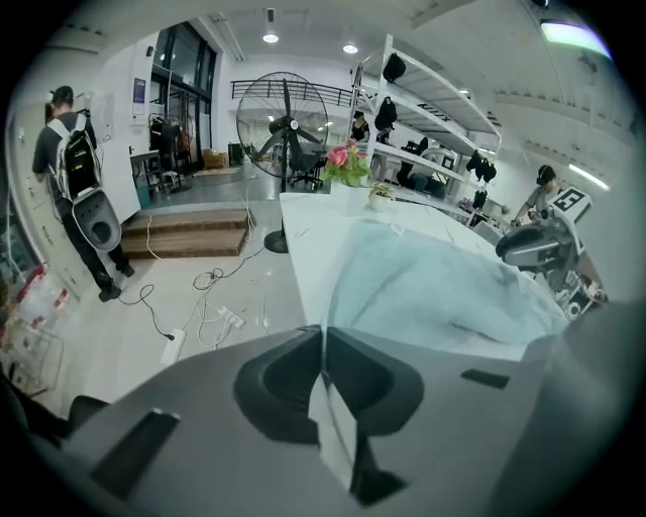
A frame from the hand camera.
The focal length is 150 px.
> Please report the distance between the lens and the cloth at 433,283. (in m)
0.173 metres
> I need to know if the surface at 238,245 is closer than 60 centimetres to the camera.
No
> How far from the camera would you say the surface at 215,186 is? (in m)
2.159 metres
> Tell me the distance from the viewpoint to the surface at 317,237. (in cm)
22.7 centimetres
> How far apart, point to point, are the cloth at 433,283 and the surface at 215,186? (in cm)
304.4 centimetres
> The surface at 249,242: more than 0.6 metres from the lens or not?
Yes
